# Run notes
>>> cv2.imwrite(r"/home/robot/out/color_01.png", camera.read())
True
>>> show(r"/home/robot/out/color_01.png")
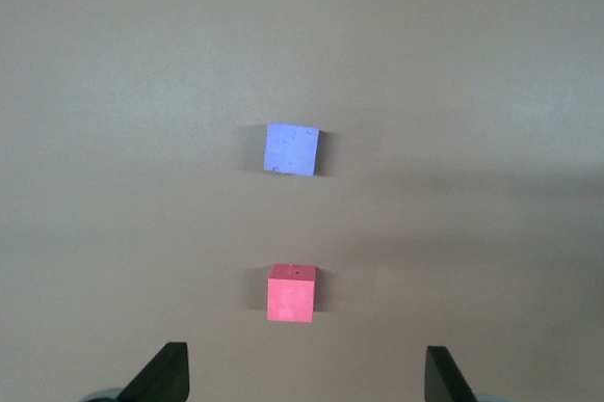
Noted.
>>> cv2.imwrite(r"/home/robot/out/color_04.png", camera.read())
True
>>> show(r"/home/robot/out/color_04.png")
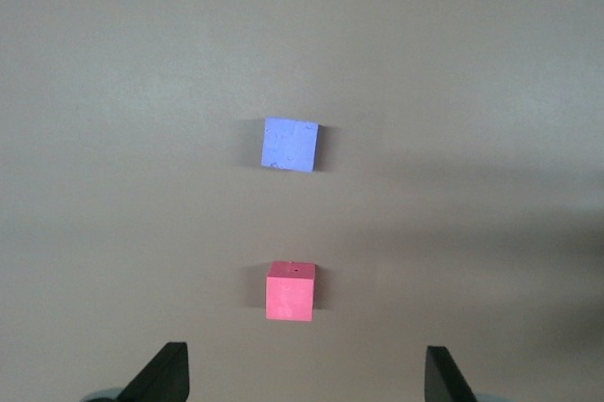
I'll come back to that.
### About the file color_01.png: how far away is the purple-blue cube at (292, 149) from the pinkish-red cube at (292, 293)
About 18.7cm

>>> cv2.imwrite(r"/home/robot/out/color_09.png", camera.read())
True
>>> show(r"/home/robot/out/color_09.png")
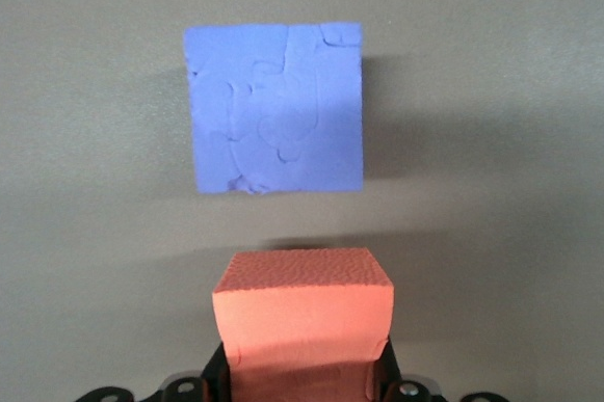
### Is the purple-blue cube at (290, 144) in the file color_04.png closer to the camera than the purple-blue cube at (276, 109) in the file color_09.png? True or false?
False

